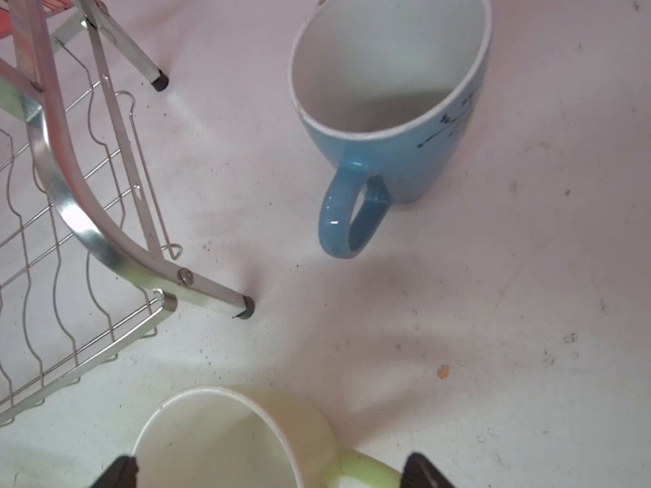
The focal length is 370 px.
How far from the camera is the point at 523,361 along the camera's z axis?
213 millimetres

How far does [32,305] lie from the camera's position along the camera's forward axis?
1.018ft

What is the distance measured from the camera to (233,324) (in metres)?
0.257

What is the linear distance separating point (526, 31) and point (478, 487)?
257 millimetres

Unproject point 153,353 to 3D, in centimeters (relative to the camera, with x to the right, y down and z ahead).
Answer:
(-13.6, 8.1, 26.6)

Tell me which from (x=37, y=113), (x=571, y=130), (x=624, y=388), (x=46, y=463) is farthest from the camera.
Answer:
(x=46, y=463)

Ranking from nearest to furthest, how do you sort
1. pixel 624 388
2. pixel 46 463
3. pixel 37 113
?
pixel 37 113 → pixel 624 388 → pixel 46 463

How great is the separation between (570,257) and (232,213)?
0.214 metres

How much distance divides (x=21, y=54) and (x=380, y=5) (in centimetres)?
16.9

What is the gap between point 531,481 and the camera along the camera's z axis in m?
0.197

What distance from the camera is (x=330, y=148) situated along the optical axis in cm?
17.0

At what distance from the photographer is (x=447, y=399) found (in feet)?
0.707

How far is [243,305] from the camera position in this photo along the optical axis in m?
0.240

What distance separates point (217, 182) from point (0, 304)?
26.3 cm

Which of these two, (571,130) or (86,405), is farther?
(86,405)

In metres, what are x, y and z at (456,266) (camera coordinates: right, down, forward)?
(0.075, 0.014, 0.234)

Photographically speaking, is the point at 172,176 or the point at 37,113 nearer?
the point at 37,113

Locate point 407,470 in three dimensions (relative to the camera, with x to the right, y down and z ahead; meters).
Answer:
(0.019, 0.052, 0.091)

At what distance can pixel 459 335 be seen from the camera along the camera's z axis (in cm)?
22.3

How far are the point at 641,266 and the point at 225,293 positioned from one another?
22.0 cm

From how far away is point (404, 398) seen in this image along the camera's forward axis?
8.65 inches

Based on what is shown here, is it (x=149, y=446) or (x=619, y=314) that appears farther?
(x=619, y=314)

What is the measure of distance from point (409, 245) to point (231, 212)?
13.4 cm
